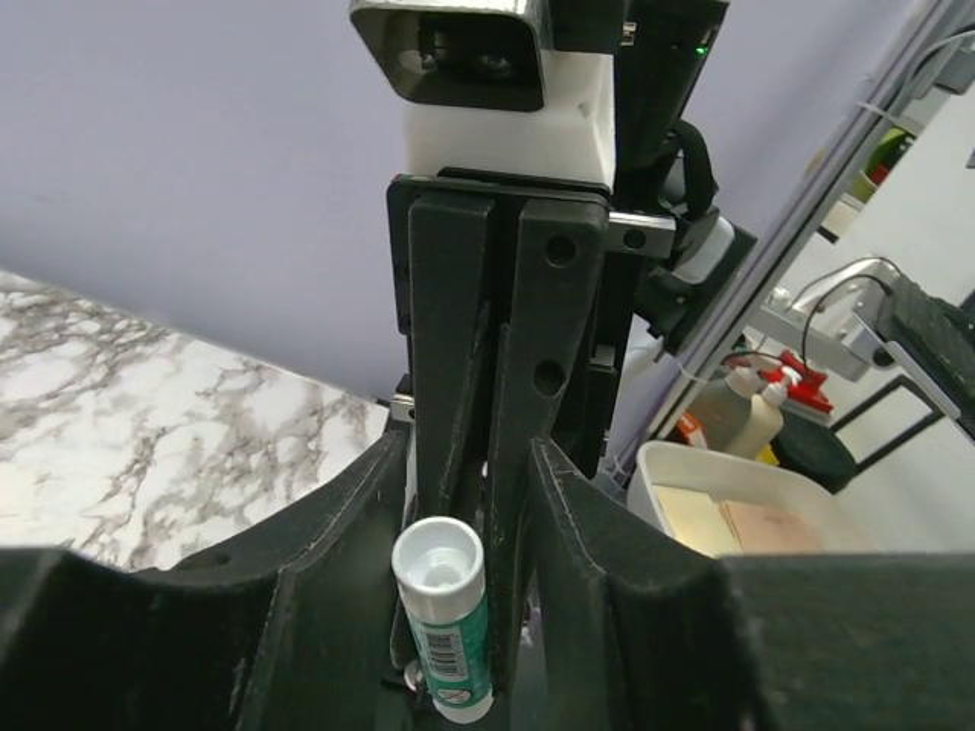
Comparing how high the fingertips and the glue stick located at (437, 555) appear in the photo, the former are higher.
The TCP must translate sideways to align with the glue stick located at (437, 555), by 5 mm to the left.
